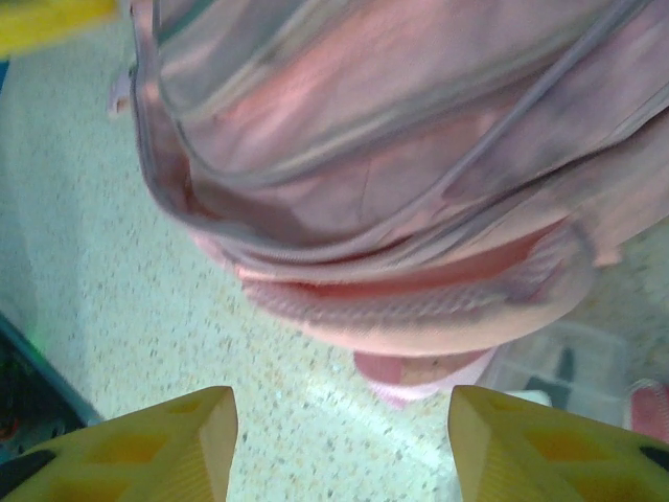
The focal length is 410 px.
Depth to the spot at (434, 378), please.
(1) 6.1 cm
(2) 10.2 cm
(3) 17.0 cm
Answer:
(3)
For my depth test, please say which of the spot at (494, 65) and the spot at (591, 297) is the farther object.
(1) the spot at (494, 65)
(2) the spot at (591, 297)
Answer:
(2)
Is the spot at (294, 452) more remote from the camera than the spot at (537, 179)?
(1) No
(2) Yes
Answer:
(2)
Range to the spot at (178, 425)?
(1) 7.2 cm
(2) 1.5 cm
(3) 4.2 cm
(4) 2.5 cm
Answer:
(1)
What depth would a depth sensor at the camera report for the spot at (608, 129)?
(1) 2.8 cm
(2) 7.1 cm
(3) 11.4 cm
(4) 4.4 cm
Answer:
(3)
